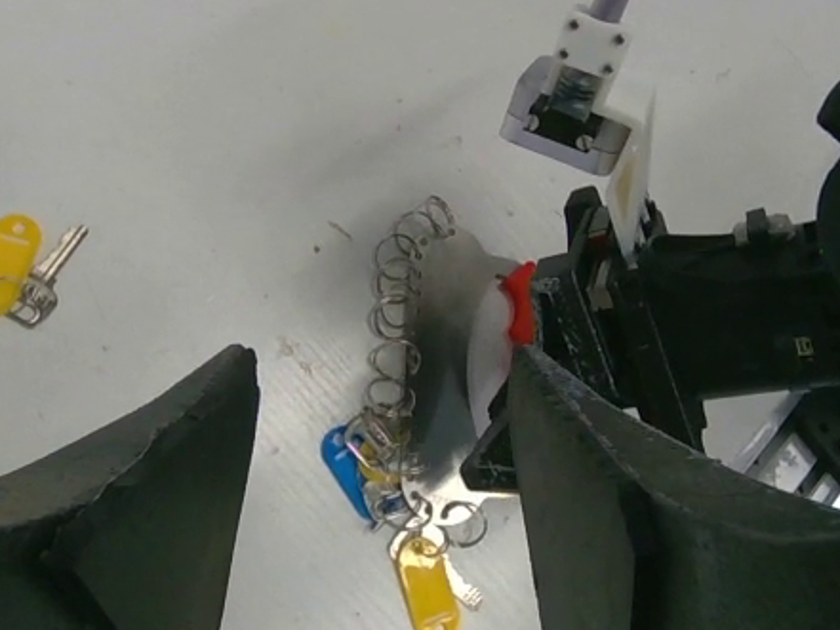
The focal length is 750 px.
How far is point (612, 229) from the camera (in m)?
0.258
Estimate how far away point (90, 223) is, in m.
0.348
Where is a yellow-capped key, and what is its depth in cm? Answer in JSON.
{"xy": [14, 240], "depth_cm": 33.4}
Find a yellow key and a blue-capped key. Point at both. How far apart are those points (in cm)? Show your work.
Yellow key: pixel (433, 608), depth ≈ 34.1 cm
Blue-capped key: pixel (336, 455), depth ≈ 34.9 cm
Offset in the image plane ≈ 8.2 cm
Depth offset = 34.9 - 34.1 = 0.8 cm
Total distance = √(offset in the image plane² + depth offset²) = √(8.2² + 0.8²) = 8.2 cm
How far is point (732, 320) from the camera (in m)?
0.245
